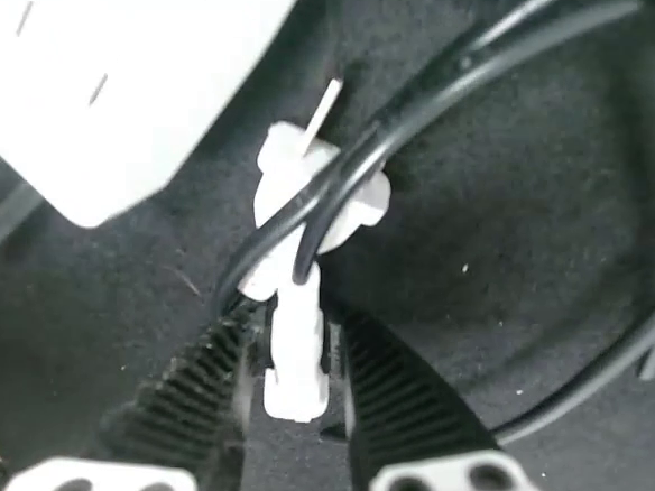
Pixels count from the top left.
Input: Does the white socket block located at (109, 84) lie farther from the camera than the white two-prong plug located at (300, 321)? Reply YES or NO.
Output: NO
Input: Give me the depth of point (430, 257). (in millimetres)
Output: Roughly 111 mm.
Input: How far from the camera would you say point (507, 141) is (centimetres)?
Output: Close to 9.3 cm.
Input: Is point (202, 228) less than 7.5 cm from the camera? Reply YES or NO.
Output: NO
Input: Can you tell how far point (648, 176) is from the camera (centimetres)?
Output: 9.7 cm or so.
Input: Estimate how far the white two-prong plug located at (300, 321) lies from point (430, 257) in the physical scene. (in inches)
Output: The distance is about 1.2 in.
